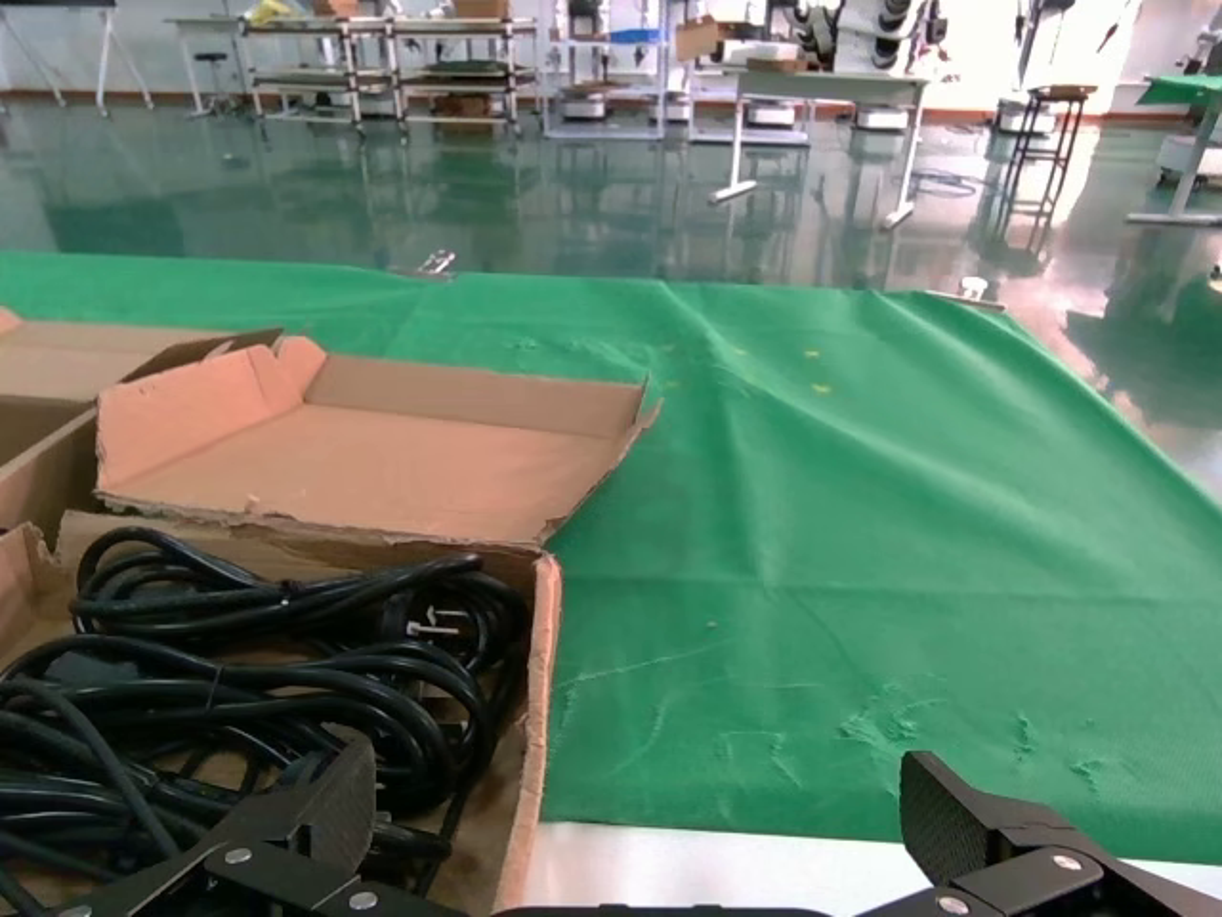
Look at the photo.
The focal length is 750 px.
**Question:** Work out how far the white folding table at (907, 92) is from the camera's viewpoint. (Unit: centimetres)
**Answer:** 260.4

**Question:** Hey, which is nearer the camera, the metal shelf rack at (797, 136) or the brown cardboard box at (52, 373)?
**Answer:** brown cardboard box

